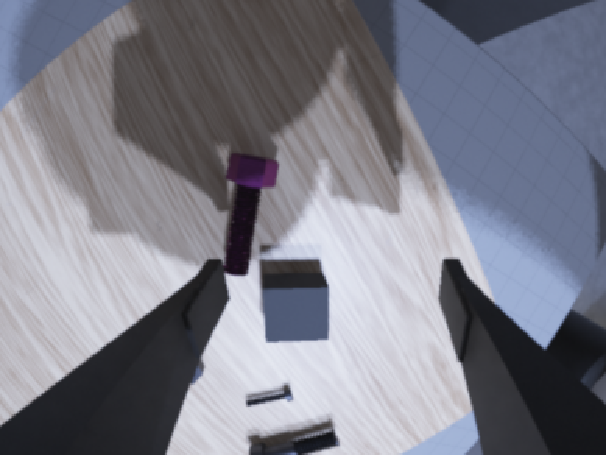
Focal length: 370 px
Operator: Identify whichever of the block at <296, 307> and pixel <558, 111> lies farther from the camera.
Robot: It's pixel <558, 111>.
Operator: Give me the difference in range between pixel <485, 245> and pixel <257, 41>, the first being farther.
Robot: About 31 mm further away.
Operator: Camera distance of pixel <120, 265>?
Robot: Close to 168 mm.
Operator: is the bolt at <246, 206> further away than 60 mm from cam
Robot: Yes.
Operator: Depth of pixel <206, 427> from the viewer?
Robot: Depth: 192 mm.
